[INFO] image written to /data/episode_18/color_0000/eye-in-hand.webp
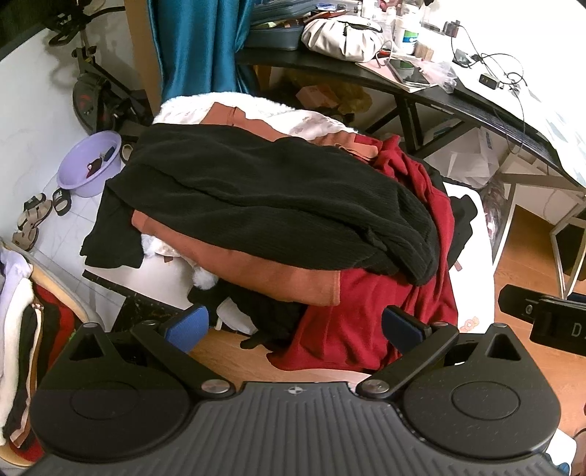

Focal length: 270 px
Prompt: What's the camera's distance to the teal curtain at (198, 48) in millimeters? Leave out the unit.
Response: 511

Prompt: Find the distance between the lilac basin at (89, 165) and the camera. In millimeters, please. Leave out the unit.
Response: 1266

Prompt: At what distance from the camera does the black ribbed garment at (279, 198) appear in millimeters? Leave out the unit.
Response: 411

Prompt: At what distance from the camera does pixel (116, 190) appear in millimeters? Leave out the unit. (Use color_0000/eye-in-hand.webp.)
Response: 485

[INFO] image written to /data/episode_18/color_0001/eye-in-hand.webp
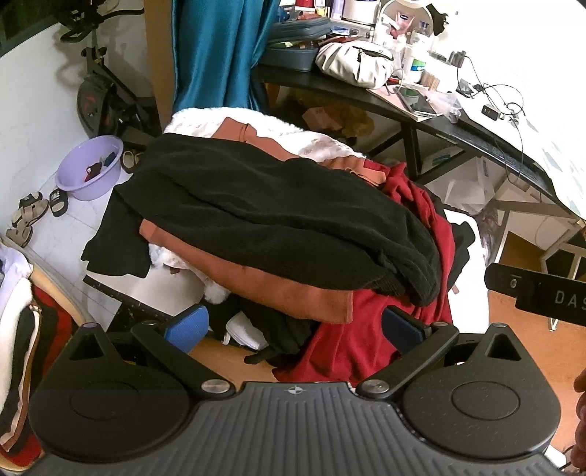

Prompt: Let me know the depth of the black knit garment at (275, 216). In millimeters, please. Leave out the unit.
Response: 446

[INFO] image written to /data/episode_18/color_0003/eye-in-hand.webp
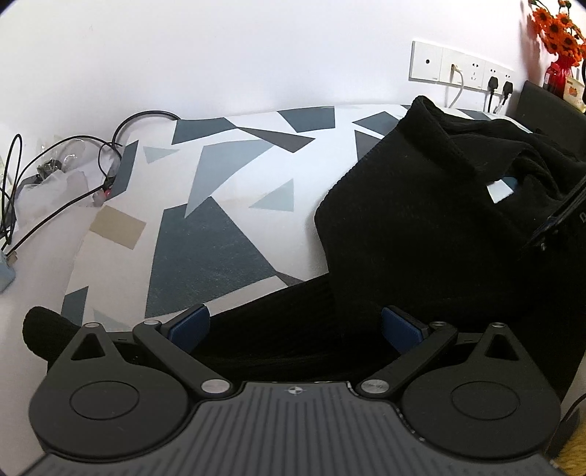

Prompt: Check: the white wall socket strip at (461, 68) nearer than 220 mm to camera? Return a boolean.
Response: false

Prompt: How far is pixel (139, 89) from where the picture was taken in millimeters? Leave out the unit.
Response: 360

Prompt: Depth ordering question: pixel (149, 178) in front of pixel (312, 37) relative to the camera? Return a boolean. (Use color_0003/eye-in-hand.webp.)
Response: true

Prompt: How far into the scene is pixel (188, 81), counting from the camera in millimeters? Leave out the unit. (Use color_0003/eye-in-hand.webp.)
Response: 383

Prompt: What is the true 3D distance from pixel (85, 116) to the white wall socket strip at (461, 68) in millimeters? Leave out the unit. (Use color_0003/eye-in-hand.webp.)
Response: 803

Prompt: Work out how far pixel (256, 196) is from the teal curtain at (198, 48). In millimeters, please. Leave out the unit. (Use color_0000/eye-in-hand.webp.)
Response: 438

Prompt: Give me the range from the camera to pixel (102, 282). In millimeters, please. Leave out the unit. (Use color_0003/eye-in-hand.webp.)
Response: 195

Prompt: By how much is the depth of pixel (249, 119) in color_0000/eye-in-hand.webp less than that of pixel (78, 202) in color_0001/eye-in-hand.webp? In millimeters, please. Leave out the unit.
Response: 520

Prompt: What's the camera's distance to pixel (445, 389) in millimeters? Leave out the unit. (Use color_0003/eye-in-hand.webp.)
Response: 54

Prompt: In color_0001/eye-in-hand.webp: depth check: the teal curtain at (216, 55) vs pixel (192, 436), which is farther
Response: teal curtain at (216, 55)

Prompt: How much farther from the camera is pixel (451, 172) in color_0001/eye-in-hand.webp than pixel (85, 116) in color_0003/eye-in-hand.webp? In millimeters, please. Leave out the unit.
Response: 576

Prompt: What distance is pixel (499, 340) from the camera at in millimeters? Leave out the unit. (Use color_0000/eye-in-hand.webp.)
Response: 74

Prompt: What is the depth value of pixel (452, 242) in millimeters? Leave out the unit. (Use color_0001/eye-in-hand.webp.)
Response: 503

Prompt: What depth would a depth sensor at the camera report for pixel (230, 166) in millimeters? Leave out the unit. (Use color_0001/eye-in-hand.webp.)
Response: 533

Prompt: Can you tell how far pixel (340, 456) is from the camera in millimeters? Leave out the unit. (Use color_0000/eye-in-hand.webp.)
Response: 39

